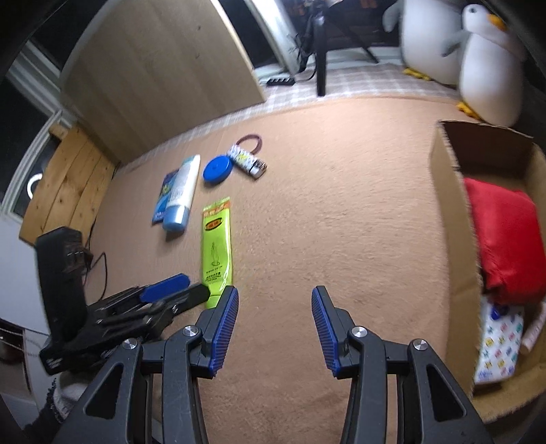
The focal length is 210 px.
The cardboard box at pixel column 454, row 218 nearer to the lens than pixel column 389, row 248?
Yes
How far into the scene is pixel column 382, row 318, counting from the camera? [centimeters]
About 15.9 centimeters
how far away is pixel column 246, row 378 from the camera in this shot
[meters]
About 0.183 meters
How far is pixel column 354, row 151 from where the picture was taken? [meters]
About 0.233 meters
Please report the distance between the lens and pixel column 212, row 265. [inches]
About 9.1 inches
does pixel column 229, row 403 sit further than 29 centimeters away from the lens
No
